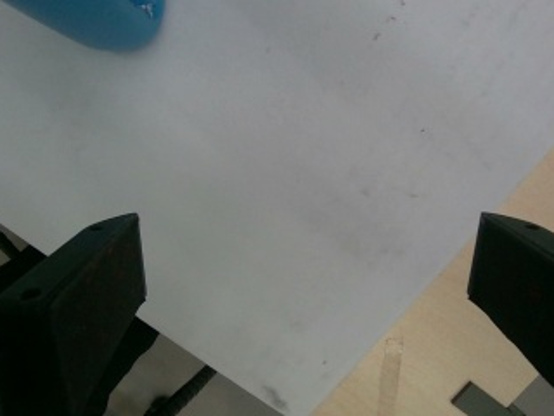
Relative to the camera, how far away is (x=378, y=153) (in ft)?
0.681

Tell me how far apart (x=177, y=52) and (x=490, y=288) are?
0.178 metres

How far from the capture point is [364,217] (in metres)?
0.214

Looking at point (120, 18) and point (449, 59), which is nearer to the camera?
point (120, 18)

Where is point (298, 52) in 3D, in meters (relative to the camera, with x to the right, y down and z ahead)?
(0.011, -0.081, 0.197)

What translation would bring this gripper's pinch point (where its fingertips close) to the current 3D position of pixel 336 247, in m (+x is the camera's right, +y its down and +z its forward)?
(0.027, 0.014, 0.104)

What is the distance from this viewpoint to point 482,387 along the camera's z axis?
259 millimetres

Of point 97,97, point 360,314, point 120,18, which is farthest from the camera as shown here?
point 360,314

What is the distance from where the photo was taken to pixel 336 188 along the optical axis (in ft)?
0.690

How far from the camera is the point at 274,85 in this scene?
200 millimetres

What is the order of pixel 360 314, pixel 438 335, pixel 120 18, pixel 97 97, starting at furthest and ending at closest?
pixel 438 335, pixel 360 314, pixel 97 97, pixel 120 18

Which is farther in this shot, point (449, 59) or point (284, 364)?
point (284, 364)

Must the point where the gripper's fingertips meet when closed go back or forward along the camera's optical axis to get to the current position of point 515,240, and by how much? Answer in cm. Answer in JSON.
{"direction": "back", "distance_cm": 2.9}

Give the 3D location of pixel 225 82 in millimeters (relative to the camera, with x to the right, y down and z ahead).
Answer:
(-27, -67, 199)

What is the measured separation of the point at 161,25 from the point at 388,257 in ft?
0.580

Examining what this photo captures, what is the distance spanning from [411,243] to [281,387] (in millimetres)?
119

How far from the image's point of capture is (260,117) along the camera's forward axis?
0.202 meters

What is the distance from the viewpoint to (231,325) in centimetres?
22.3

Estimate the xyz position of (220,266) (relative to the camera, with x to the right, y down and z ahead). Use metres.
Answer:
(-0.033, 0.033, 0.217)

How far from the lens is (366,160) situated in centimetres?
20.8

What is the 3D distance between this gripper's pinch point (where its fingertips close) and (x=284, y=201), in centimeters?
9.9

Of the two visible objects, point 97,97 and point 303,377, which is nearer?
point 97,97

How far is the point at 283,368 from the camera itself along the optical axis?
23.0 centimetres

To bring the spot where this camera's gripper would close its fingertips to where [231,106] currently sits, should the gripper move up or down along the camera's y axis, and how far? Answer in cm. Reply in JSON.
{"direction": "up", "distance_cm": 6.3}

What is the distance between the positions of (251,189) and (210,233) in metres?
0.034

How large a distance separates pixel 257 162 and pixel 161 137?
5.3cm

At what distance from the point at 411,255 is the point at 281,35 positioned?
0.142 meters
